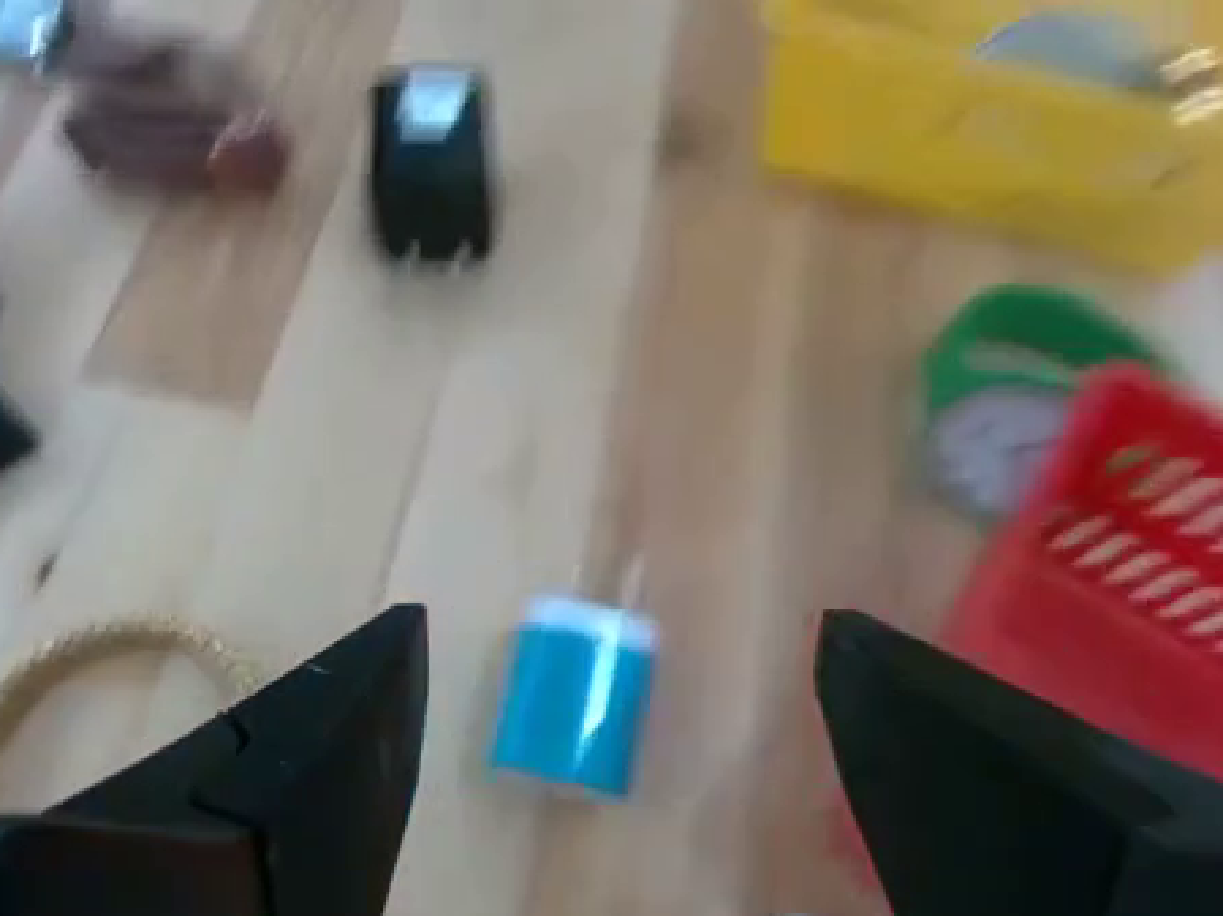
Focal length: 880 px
Query: I'm curious how wide the small black case @ (428, 139) is. Use mm. Just the number.
Result: 30
Query: Could you tell me how long the small black case @ (428, 139) is in the real world (mm)? Just the number.
Result: 49
